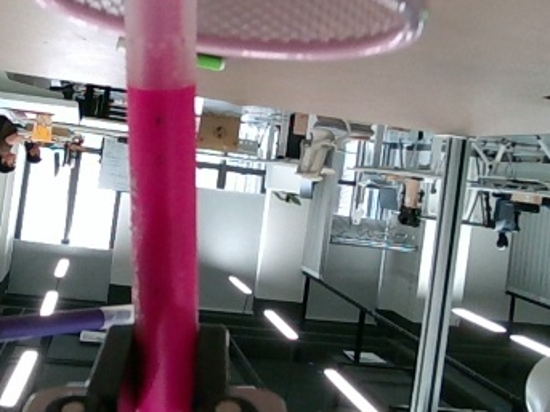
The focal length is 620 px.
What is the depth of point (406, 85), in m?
0.758
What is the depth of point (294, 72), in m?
0.771
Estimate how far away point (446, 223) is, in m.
1.412
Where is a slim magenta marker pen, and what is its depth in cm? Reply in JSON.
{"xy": [162, 233], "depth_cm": 13.7}
